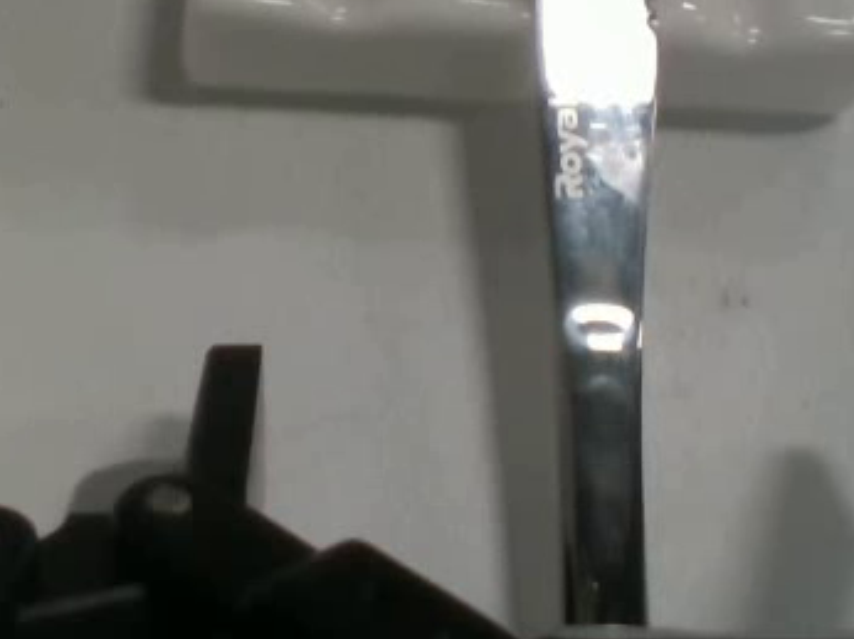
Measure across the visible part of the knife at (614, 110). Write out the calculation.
Actual size ≈ 1.6 cm
Endpoints: (547, 114), (656, 109)
Apparent size = sqrt((656 - 547)^2 + (114 - 109)^2) = 109 px
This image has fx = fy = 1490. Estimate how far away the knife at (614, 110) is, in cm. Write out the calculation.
Depth = focal length * actual size / apparent size = 1490 * 1.6 / 109 = 21.9 cm
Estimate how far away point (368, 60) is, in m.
0.218
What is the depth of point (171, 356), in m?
0.208
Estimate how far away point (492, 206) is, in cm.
22.3
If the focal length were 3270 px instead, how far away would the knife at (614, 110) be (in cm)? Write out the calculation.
Depth = focal length * actual size / apparent size = 3270 * 1.6 / 109 = 48.0 cm
